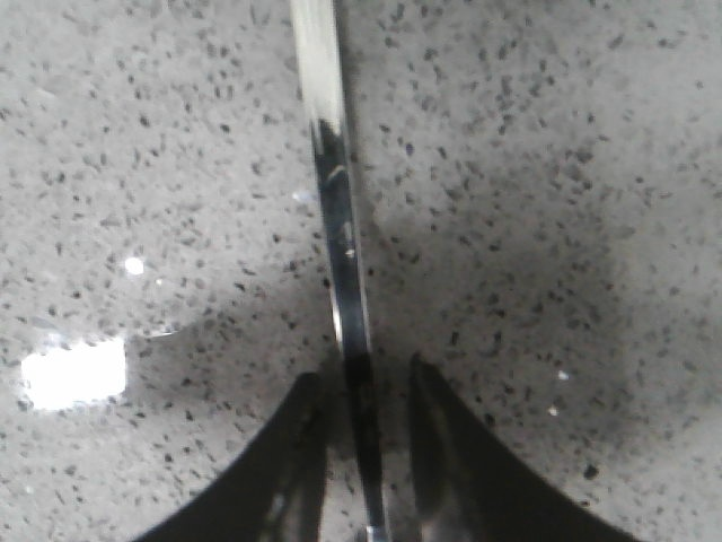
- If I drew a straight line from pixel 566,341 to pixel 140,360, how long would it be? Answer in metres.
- roughly 0.094 m
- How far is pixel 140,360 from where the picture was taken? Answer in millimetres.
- roughly 122 mm
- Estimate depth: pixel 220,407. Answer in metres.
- roughly 0.124 m
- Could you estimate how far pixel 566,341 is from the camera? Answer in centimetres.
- roughly 12.5 cm
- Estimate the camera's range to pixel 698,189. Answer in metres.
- roughly 0.121 m
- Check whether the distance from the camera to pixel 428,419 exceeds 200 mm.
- no
